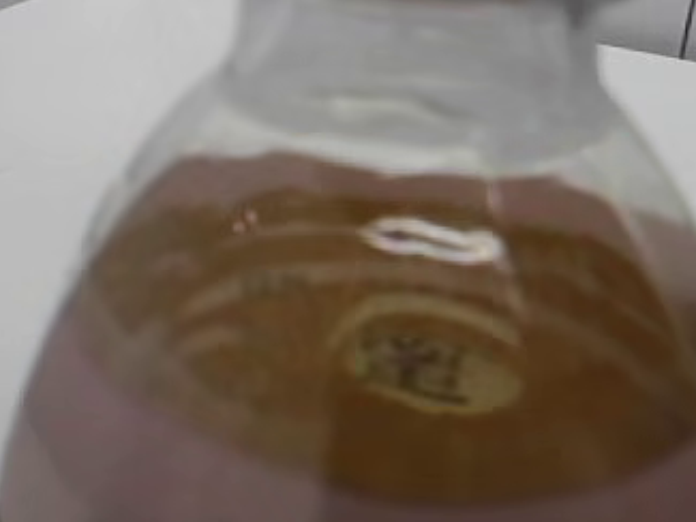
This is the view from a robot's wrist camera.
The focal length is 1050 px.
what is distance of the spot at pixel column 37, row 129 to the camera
0.461 m
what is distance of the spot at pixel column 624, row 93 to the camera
0.511 m
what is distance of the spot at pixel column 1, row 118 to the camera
0.466 m
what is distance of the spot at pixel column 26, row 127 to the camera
0.462 m
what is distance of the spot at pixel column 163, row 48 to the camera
0.555 m
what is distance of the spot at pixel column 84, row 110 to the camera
0.482 m
